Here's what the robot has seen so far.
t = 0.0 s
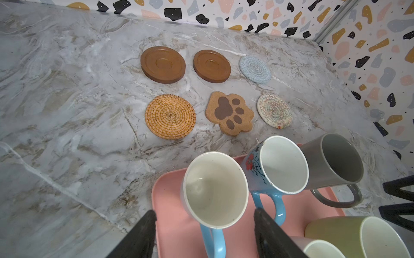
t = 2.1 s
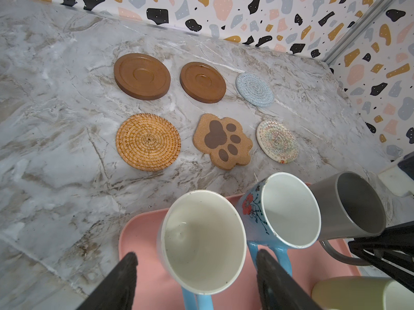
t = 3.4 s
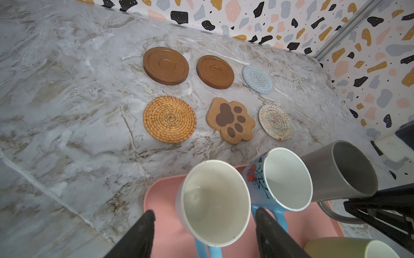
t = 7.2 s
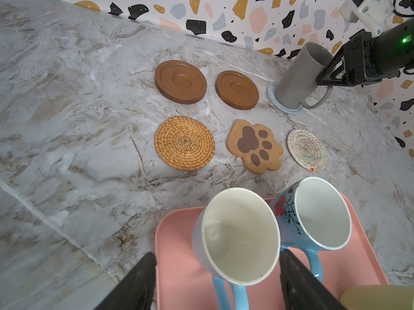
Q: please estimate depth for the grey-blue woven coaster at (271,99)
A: Roughly 43.7cm
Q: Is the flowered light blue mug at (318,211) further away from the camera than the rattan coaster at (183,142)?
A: No
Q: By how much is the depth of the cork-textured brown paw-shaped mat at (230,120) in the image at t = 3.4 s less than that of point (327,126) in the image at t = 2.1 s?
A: 16.8cm
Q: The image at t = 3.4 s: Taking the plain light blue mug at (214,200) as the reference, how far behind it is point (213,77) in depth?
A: Roughly 15.2cm
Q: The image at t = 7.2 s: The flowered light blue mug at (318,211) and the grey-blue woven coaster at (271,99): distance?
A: Roughly 29.0cm
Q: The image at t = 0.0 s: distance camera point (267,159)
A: Roughly 26.1cm
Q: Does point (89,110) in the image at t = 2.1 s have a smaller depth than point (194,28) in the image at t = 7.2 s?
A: Yes
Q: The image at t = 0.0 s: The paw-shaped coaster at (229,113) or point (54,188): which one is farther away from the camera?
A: The paw-shaped coaster at (229,113)
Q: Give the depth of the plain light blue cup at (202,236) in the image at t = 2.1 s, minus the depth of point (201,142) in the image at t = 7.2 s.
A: -9.0cm
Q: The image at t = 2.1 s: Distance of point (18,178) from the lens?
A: Roughly 20.6cm
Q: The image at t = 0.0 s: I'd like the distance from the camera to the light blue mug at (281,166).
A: Roughly 25.2cm
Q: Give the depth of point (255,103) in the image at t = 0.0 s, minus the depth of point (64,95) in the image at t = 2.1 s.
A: 12.2cm
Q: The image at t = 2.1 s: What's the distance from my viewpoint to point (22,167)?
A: Roughly 21.3cm
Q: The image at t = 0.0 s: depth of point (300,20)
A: Roughly 59.4cm
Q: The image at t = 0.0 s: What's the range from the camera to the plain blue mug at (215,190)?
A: Roughly 25.3cm
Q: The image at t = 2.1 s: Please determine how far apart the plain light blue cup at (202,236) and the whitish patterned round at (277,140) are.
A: Roughly 26.8cm
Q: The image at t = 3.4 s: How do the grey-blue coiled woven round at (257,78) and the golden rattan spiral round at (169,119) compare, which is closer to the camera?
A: The golden rattan spiral round
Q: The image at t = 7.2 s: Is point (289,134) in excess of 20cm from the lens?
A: Yes
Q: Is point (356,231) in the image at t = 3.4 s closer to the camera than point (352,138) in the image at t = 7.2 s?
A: Yes
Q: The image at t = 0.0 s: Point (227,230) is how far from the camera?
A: Roughly 25.3cm
